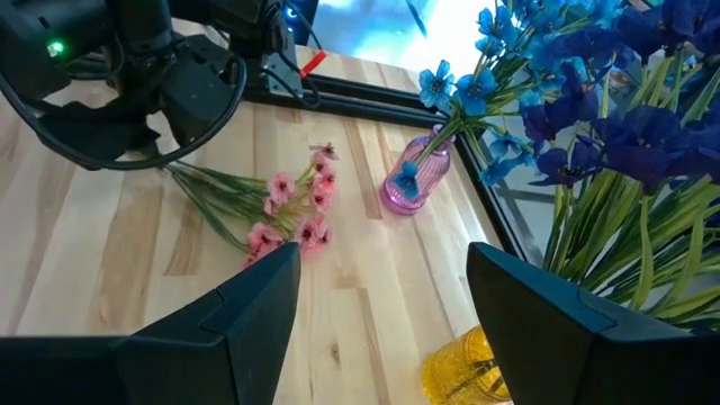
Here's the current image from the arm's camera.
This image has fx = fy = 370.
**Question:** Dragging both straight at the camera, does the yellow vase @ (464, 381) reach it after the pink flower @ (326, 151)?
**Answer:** no

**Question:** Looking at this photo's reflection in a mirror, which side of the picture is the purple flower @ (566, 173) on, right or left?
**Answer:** left

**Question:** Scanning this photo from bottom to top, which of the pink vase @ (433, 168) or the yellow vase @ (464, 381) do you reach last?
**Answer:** the pink vase

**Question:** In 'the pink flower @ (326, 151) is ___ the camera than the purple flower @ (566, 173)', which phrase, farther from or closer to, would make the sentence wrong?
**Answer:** closer to

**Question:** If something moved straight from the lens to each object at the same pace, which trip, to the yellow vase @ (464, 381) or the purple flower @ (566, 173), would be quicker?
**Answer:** the purple flower

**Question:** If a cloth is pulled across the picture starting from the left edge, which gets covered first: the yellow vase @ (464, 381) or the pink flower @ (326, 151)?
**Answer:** the pink flower

